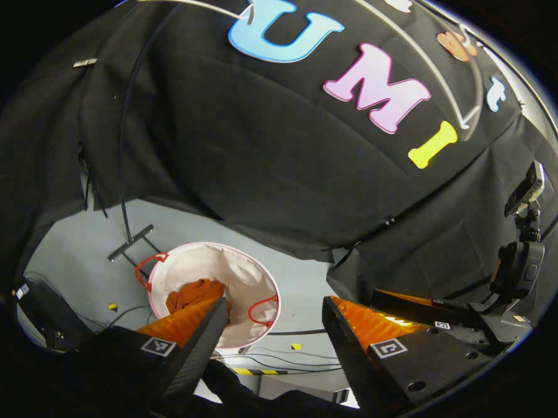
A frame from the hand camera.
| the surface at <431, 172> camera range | 0.63 metres. |
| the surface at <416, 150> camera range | 0.59 metres. |
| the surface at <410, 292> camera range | 0.70 metres. |
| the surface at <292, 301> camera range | 1.01 metres. |
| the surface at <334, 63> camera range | 0.42 metres. |
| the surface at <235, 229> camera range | 1.08 metres. |
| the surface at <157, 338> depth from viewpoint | 0.06 metres. |
